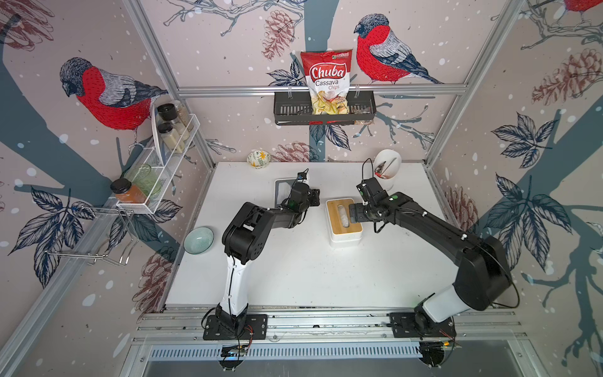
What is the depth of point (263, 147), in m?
1.216
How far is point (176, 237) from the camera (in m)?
0.959
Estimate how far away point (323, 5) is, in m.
0.759
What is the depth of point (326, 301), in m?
0.799
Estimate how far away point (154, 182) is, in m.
0.671
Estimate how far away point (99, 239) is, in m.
0.574
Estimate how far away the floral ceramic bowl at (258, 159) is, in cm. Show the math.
Real span ≈ 12.9 cm
Endpoints: (246, 159), (271, 159)
Apparent span = 271 − 246 = 25 px
Focal length ≈ 230 px
Distance from the camera = focal length × real span / apparent span = 230 × 12.9 / 25 = 118.7 cm
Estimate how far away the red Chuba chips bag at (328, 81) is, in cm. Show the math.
Real span ≈ 16.1 cm
Endpoints: (306, 81), (350, 81)
Apparent span = 350 − 306 = 44 px
Distance from the camera = focal length × real span / apparent span = 230 × 16.1 / 44 = 84.2 cm
